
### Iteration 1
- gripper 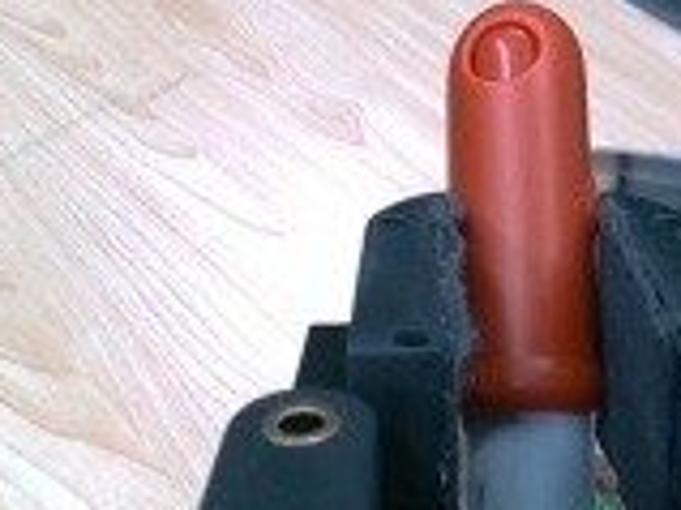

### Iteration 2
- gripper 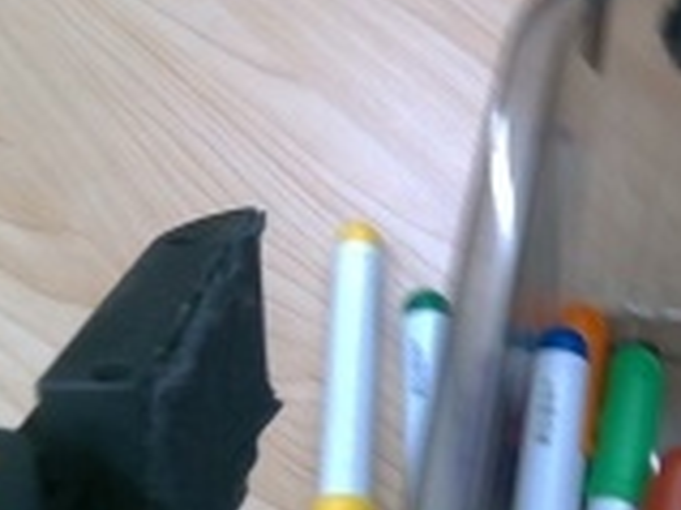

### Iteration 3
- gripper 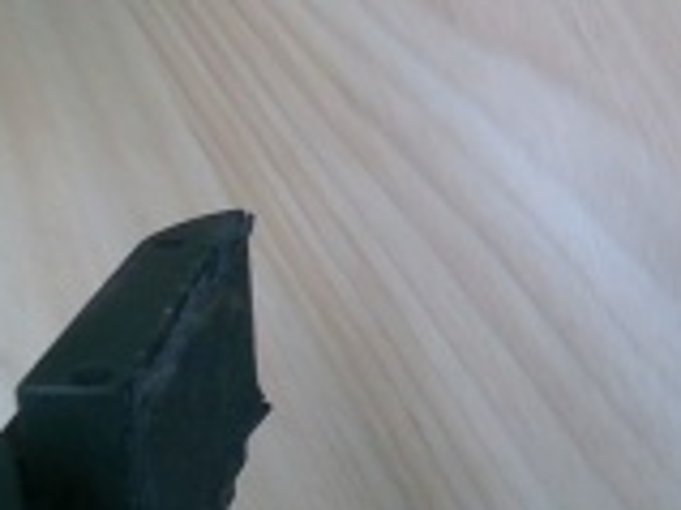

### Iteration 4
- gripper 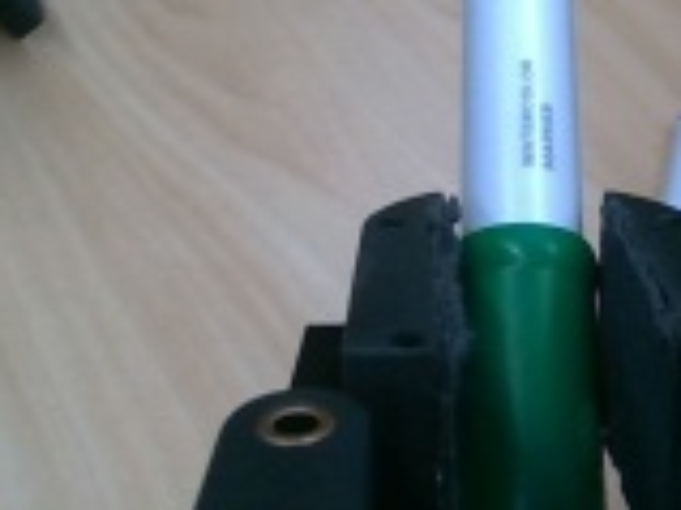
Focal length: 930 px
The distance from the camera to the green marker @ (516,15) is 130 mm.
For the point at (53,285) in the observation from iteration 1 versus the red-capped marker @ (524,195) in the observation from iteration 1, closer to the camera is the red-capped marker @ (524,195) in the observation from iteration 1.
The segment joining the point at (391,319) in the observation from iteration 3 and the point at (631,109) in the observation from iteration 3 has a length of 72 mm.
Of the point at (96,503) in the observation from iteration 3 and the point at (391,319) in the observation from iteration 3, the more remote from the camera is the point at (391,319) in the observation from iteration 3.
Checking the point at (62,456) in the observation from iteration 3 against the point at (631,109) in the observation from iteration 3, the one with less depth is the point at (62,456) in the observation from iteration 3.
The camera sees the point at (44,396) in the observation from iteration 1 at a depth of 357 mm.
